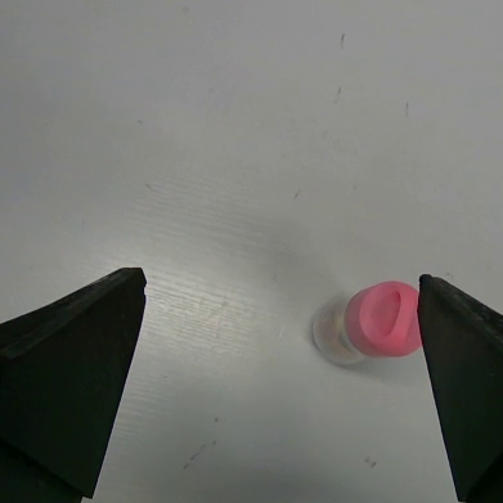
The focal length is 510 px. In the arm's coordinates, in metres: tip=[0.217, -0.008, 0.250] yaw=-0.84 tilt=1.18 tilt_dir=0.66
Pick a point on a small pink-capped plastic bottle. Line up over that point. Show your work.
Small pink-capped plastic bottle: at (376, 323)
Where the gripper would land: (231, 341)
Gap right in the picture ≈ 0.069 m
Gap up in the picture ≈ 0.002 m
Picture right, in the arm's axes = (cos(yaw), sin(yaw)) = (cos(-0.84), sin(-0.84)) = (0.667, -0.745)
Picture up, in the arm's axes = (-sin(yaw), cos(yaw)) = (0.745, 0.667)
Move = gap right * picture right + gap up * picture up = 0.069 * (0.667, -0.745) + 0.002 * (0.745, 0.667) = (0.048, -0.050) m
Target = tip + move = (0.217, -0.008) + (0.048, -0.050) = (0.265, -0.058) m
Distance to move = sqrt(0.048^2 + (-0.050)^2) = 0.069 m
Lined up before the move (within 0.02 m)? 0.069 >= 0.02, so no
